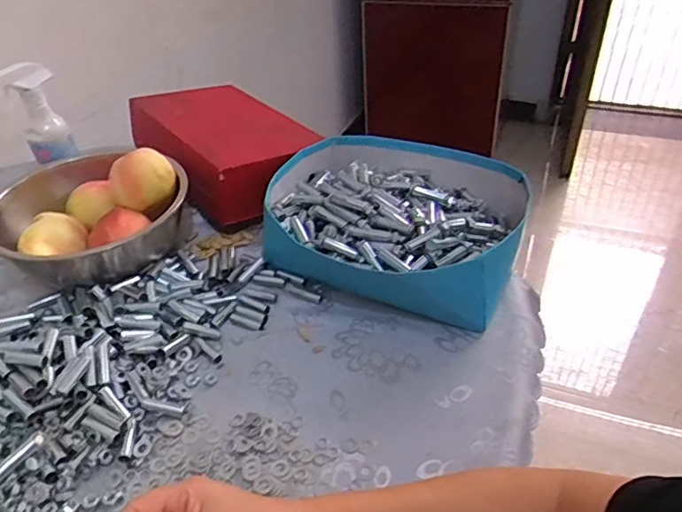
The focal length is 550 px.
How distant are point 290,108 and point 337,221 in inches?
72.07

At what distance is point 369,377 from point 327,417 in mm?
63

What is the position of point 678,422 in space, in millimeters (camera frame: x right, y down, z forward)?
(847, 420, 1385)

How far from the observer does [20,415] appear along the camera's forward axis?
1.584 ft

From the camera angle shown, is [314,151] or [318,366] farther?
[314,151]

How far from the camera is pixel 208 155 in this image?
2.316 feet

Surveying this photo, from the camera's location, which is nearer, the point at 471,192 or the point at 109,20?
the point at 471,192

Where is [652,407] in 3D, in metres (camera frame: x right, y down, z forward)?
(0.801, 0.391, 1.417)

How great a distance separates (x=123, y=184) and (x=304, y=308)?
0.276 m

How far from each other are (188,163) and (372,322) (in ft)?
1.142

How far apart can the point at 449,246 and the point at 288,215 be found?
0.630 feet

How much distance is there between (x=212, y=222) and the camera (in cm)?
78.0

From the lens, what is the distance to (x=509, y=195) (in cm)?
68.1

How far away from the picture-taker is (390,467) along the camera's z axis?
47.6 centimetres

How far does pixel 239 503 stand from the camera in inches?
14.30

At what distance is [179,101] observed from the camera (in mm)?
892

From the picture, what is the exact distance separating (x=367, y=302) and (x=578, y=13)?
7.911 feet

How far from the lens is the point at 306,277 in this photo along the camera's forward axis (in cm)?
65.8

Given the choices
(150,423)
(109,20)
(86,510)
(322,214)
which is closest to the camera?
(86,510)

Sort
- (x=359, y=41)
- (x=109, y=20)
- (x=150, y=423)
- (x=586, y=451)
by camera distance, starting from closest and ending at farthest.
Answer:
(x=150, y=423) < (x=109, y=20) < (x=586, y=451) < (x=359, y=41)

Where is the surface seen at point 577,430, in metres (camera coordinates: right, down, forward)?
(0.573, 0.423, 1.331)

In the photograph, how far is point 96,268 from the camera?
2.025ft

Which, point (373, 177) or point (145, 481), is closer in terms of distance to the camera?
point (145, 481)
